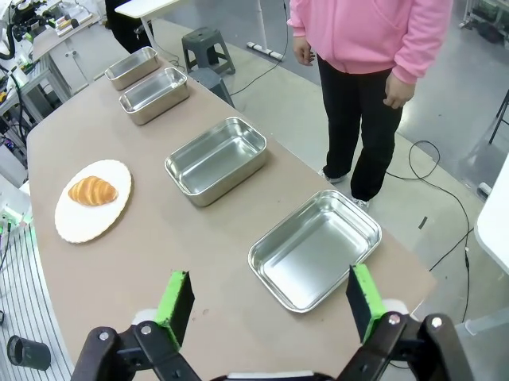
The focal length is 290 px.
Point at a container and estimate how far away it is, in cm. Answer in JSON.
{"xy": [225, 155], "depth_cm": 59.6}
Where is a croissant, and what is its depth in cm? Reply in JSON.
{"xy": [92, 190], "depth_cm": 56.0}
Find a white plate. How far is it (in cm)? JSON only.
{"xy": [80, 222], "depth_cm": 55.6}
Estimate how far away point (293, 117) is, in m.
1.99
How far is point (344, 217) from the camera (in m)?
0.46
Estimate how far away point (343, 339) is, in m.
0.37
